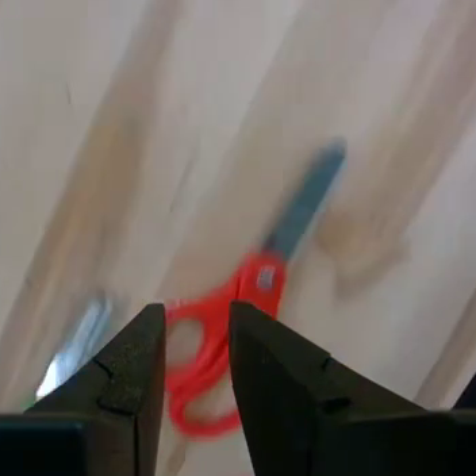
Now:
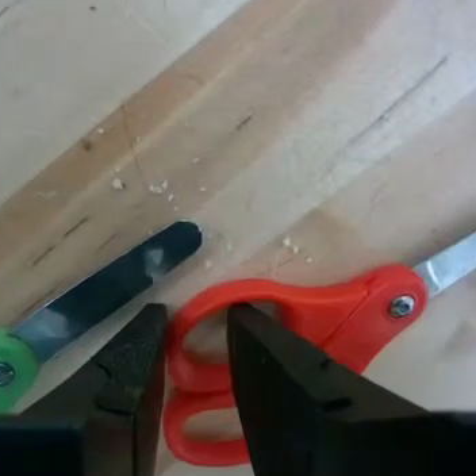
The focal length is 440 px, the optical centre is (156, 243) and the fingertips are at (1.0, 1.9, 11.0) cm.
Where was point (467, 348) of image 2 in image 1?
[348, 294]
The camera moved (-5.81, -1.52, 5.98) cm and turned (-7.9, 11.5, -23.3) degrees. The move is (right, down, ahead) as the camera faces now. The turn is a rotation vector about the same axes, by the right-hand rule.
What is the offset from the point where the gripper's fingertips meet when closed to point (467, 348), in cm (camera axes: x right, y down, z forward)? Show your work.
In image 1: (348, 294)
Lens distortion: small
Without the rotation = (348, 294) rotated by (7.9, -11.5, 23.3) degrees = (229, 283)
Disparity in x = 229 − 467 = -238 px
Pixels from centre = 229 − 156 = 73 px
Depth = (focal length × move right − pixels from centre × move ahead) / disparity = (440 × (-5.81) − 73 × 5.98) / (-238) = (-2556.4 − 436.54) / (-238) = -2992.94 / (-238) = 12.6 cm
Right of the camera = (x − centre x) × depth / focal length = (467 − 156) × 12.6 / 440 = 8.9 cm
Down from the camera = (y − centre y) × depth / focal length = (348 − 243) × 12.6 / 440 = 3.0 cm
From the fingertips = (right, down, depth) − fingertips = (8.9, 3.0, 12.6) − (1.0, 1.9, 11.0) = (7.9, 1.1, 1.6) cm
Would the fingertips close on that exact spot? no
